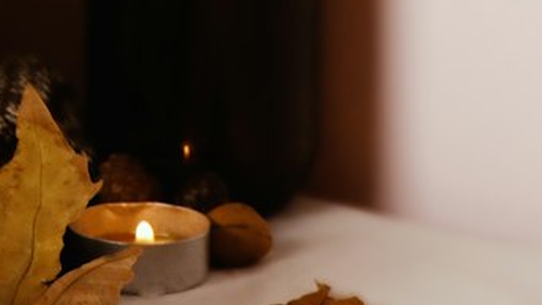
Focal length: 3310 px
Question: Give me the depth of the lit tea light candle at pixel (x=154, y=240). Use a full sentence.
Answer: The camera sees the lit tea light candle at pixel (x=154, y=240) at a depth of 0.97 m.

